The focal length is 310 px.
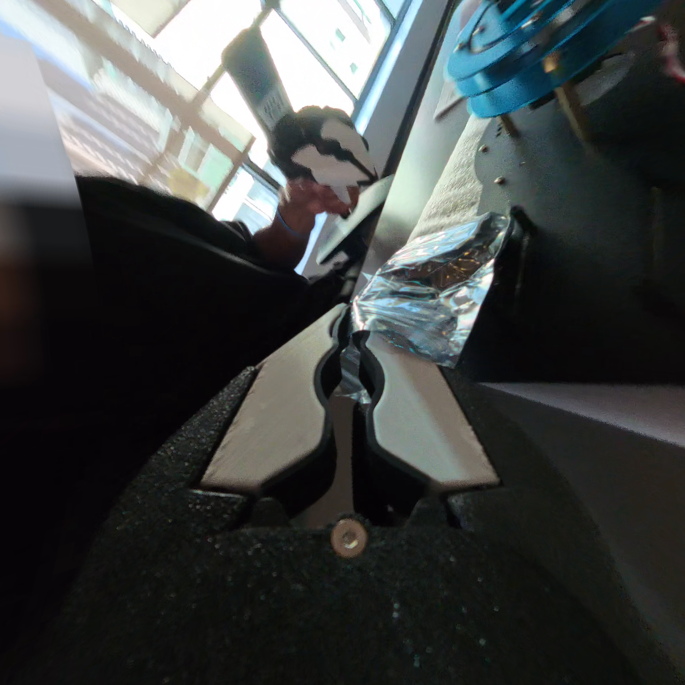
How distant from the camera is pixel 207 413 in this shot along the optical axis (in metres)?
0.081

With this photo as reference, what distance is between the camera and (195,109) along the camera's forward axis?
1.758m

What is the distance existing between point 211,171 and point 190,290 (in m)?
1.811

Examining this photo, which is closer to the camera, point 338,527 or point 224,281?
point 338,527

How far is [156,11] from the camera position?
1582mm

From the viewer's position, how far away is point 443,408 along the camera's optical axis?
80 millimetres

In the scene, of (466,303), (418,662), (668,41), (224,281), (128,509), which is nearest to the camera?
(418,662)

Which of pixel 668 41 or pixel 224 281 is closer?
pixel 668 41

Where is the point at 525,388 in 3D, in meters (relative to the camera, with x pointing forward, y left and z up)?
(0.150, -0.090, -0.022)

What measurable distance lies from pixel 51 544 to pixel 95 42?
2.235m

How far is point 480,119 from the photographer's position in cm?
29.2

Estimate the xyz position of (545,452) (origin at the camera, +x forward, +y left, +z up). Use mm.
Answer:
(133, -88, -47)

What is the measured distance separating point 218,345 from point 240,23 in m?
2.701

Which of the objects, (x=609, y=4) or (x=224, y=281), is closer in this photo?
(x=609, y=4)

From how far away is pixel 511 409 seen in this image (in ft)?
0.497

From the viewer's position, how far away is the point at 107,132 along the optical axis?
1.631m

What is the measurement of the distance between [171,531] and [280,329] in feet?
1.222

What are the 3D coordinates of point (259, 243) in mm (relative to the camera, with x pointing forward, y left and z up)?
(513, 135, 163)

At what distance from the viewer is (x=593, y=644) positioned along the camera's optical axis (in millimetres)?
40

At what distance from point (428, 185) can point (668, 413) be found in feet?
0.932

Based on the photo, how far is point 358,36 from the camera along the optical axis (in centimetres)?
271.8

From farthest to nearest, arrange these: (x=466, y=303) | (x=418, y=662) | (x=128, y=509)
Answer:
1. (x=466, y=303)
2. (x=128, y=509)
3. (x=418, y=662)

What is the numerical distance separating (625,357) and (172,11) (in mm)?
2490
